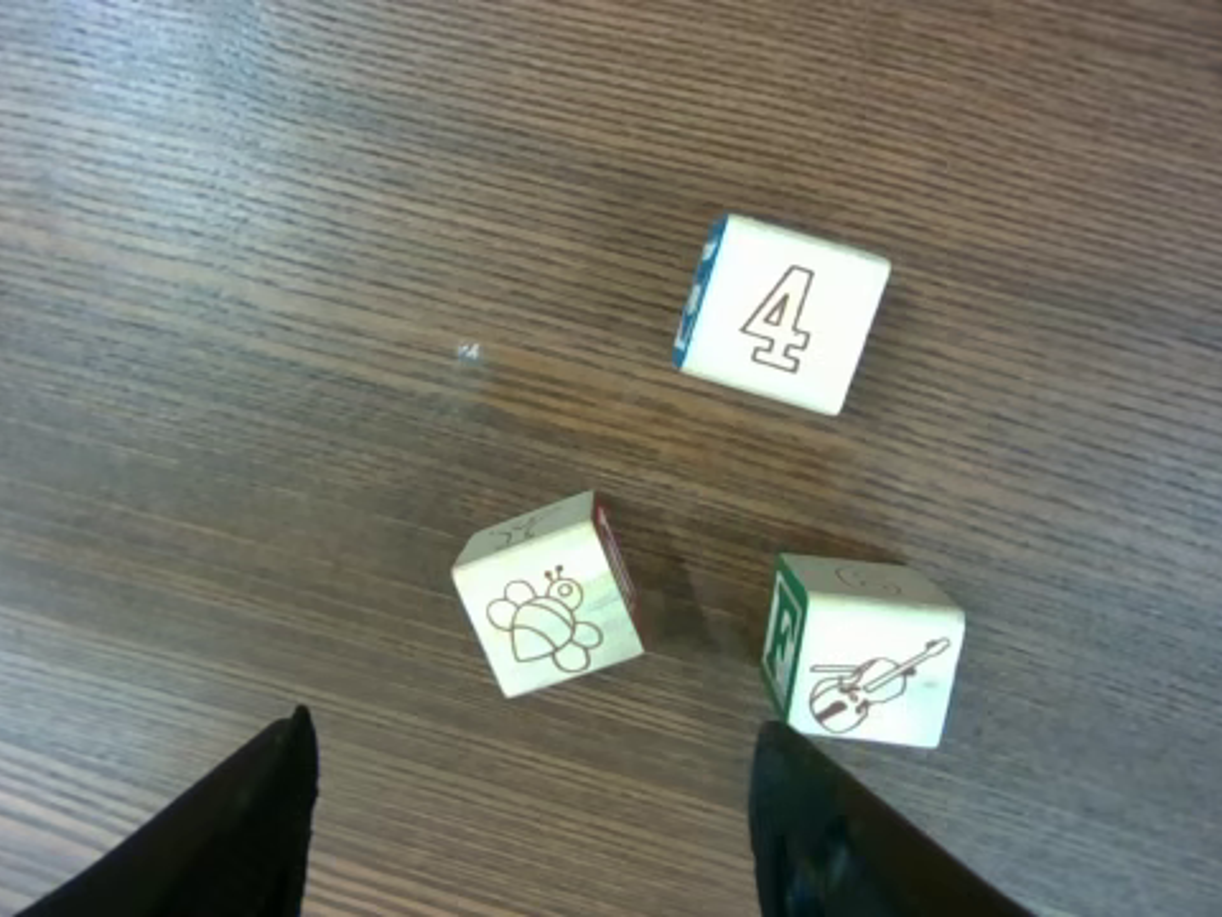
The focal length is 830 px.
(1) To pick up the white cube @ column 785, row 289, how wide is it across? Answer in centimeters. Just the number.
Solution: 3.2
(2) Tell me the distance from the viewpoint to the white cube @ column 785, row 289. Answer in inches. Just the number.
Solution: 5.8
